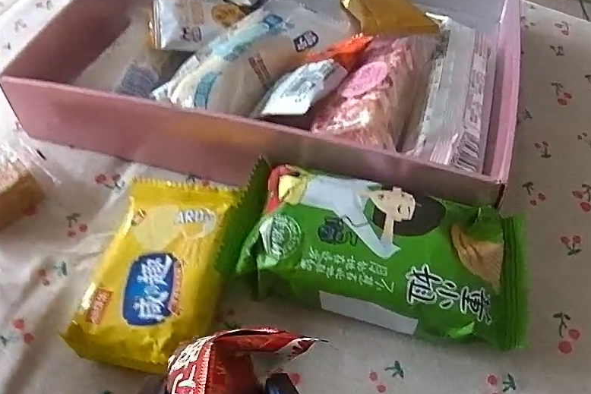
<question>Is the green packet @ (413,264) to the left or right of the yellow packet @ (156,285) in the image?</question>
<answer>right</answer>
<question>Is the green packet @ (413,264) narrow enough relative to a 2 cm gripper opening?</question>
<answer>no</answer>
